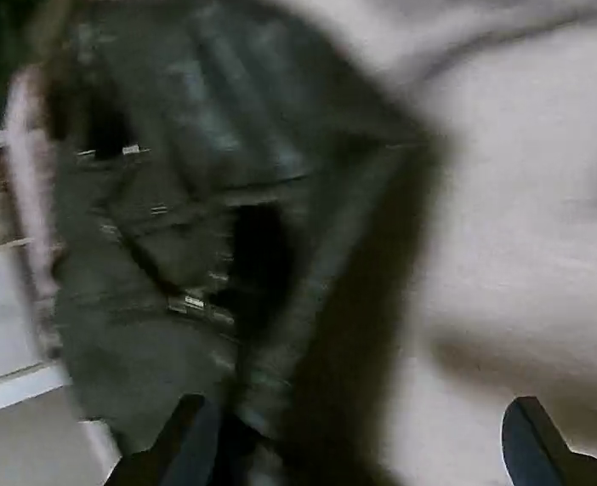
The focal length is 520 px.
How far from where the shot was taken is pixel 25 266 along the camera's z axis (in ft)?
5.81

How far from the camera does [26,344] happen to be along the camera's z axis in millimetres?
1748

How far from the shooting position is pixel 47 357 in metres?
1.78

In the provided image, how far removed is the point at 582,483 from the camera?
7.0 cm

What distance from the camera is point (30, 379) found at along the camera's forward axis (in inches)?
64.01

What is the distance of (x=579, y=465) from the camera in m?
0.07

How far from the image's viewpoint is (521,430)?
90 millimetres
